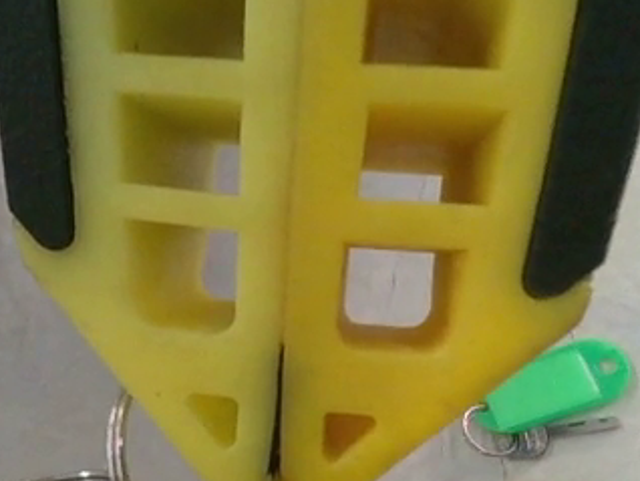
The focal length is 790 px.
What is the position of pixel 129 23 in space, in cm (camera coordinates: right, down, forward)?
(-1.6, -1.8, 6.5)

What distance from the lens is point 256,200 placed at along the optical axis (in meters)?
0.07

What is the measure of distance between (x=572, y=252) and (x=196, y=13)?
0.04 metres

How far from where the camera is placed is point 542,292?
0.217 feet

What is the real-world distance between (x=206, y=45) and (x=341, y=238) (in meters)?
0.03

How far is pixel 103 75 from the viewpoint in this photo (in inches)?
2.50

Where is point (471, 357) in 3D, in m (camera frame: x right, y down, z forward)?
(0.013, 0.010, 0.069)

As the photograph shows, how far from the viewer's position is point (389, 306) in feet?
0.92

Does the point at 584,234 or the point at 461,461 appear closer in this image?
the point at 584,234

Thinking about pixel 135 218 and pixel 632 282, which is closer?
pixel 135 218

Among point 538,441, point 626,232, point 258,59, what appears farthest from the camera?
point 626,232

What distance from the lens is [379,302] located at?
0.28 metres

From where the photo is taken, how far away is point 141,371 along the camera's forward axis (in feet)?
0.24

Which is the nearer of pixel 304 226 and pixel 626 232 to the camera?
pixel 304 226

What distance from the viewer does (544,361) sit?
25.4 centimetres

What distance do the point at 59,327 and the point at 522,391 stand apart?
179 mm

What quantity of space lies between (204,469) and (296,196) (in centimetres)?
3.0

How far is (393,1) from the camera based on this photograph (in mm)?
66

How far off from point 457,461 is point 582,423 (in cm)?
3.9

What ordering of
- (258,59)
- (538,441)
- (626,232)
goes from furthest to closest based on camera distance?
(626,232), (538,441), (258,59)

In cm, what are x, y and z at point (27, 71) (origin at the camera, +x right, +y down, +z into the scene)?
(-2.4, -1.4, 6.4)

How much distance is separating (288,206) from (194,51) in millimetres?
22

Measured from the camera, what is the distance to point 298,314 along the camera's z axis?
6.9cm
